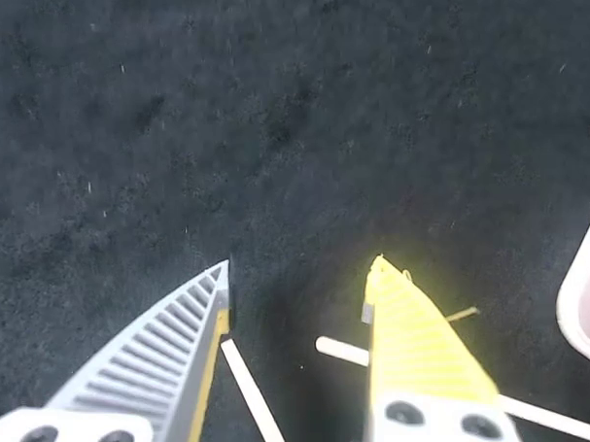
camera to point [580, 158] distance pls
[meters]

about 0.199 m

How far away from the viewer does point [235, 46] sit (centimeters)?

about 17.8 cm

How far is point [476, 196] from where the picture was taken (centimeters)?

about 18.7 cm

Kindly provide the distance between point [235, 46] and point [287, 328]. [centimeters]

about 11.4 cm

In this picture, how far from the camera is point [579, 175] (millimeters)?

about 198 mm

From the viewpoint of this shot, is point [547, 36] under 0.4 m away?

yes

